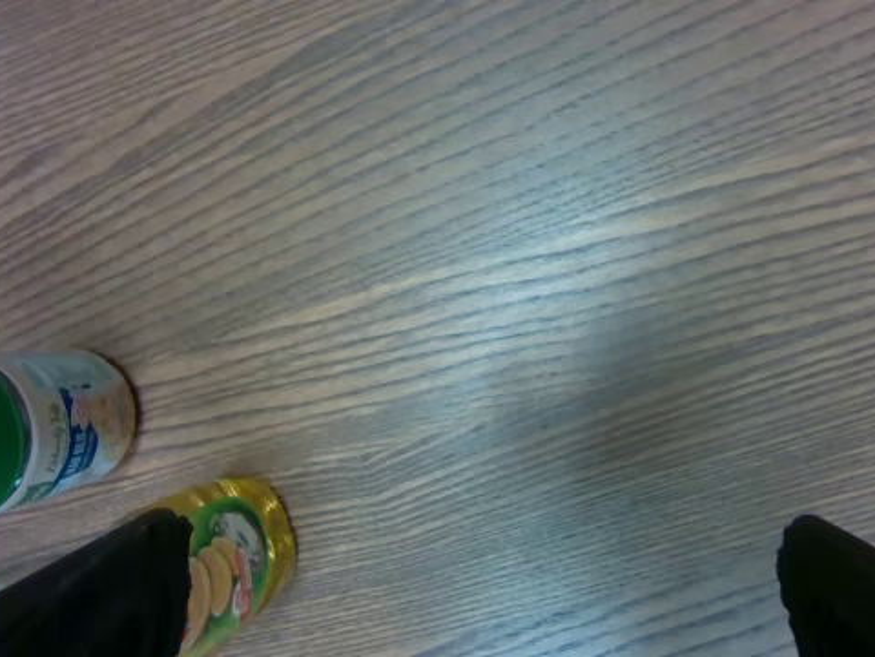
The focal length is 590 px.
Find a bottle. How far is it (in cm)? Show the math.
Location: (26, 413)
Opposite edges: (24, 352), (29, 502)
Apparent size = √((29 − 24)² + (502 − 352)²) = 150 px
Actual size ≈ 6.1 cm
Depth = focal length × actual size / apparent size = 590 × 6.1 / 150 = 24.0 cm
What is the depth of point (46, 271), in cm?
29.6
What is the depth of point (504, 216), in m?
0.26
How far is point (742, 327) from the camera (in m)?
0.25
